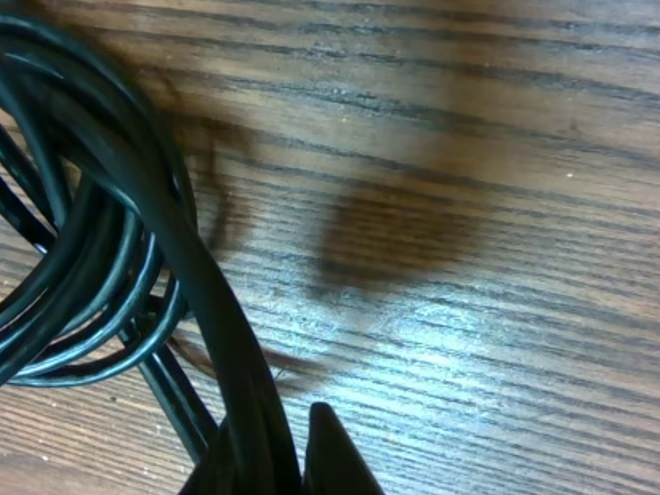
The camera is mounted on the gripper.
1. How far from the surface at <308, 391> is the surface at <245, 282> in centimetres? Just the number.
3.2
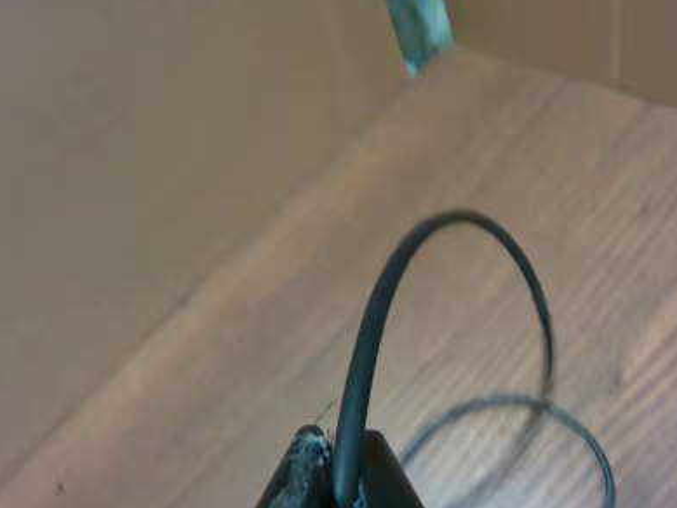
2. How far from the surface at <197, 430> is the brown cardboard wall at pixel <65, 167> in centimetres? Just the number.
25.2
